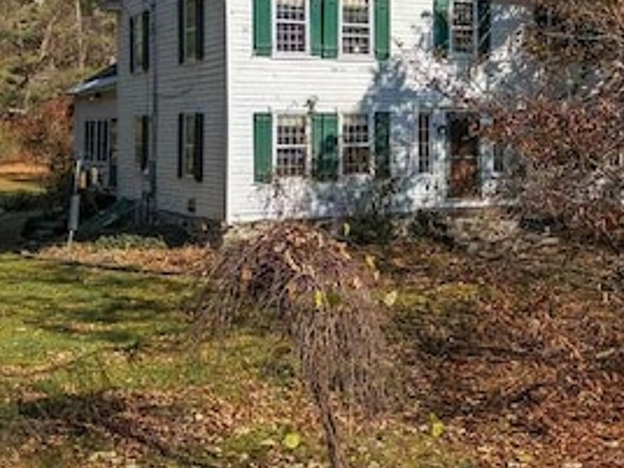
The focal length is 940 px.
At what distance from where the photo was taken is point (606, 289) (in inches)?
330

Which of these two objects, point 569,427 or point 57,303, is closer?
point 569,427

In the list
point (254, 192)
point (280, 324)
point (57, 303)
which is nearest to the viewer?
point (280, 324)

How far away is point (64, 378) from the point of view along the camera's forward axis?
9.62m

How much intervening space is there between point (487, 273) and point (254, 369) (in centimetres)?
255

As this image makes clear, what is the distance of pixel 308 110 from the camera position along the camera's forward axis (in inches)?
701

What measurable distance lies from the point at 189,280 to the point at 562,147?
8.32 meters

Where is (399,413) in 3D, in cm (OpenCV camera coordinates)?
(78, 155, 843)

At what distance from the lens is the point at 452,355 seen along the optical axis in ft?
33.7

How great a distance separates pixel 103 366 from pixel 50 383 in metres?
0.66

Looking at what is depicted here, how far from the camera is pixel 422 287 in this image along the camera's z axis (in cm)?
1381

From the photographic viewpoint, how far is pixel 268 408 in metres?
8.66

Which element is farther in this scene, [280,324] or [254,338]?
[254,338]

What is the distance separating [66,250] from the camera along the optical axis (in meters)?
18.8

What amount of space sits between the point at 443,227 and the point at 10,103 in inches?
1031

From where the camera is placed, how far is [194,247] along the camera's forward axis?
18.0 metres

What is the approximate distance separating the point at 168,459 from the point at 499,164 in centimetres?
1328

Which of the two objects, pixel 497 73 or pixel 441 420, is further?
pixel 497 73

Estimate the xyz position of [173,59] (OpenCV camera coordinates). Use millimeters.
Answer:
(-2914, -3716, 19837)

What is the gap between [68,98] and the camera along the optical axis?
1460 inches

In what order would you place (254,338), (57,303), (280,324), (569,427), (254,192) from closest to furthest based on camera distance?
(280,324) → (569,427) → (254,338) → (57,303) → (254,192)

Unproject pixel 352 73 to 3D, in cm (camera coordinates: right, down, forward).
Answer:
(81, -317, 1822)

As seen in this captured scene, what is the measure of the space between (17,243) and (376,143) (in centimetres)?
818
